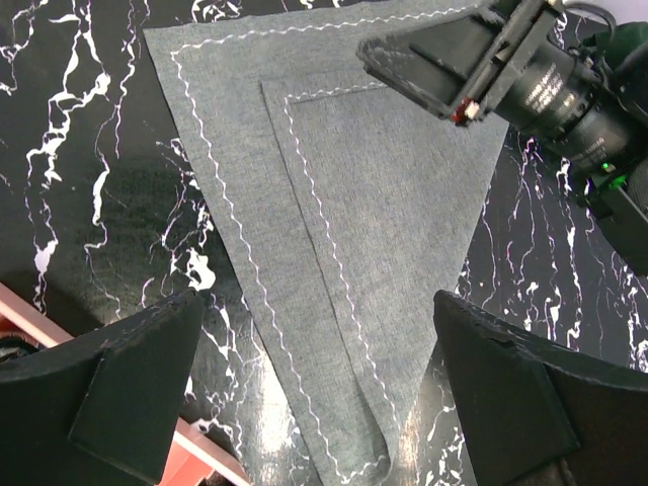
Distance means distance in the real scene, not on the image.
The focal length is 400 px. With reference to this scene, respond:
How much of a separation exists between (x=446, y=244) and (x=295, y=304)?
194mm

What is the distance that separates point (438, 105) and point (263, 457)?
33.8 centimetres

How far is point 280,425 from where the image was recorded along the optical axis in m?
0.38

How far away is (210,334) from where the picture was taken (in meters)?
0.36

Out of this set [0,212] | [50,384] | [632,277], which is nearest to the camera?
[50,384]

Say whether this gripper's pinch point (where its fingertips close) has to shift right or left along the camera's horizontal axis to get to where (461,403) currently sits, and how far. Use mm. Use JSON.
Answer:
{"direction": "right", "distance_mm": 43}

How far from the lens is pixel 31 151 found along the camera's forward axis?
332mm

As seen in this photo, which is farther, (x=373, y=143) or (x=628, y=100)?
(x=373, y=143)

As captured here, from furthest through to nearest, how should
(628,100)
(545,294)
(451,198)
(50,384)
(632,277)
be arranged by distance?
(632,277) > (545,294) > (451,198) > (628,100) > (50,384)

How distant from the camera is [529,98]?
0.27m

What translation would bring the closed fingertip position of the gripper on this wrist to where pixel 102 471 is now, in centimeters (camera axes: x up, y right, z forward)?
(-2.8, -4.5, -6.6)

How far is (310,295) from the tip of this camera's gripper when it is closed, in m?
0.25

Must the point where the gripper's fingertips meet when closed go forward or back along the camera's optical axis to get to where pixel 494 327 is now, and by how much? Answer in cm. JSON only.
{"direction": "back", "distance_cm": 4.8}

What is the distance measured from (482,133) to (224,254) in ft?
1.16

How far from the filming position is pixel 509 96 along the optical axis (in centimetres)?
27.5

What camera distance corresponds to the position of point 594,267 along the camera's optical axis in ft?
1.78

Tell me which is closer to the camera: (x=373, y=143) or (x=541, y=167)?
(x=373, y=143)

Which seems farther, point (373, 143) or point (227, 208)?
point (373, 143)

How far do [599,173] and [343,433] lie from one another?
323 millimetres

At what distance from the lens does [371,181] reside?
17.20 inches

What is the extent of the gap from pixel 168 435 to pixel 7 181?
319 millimetres

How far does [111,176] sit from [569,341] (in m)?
0.57

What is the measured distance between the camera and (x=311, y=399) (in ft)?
1.27

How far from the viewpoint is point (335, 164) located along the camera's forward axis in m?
0.42

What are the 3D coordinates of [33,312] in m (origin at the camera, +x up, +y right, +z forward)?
(-0.050, -0.223, 0.298)

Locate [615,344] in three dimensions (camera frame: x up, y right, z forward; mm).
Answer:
(-135, 400, 539)

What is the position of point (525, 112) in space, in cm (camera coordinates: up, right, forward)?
(9.5, 14.3, 27.8)
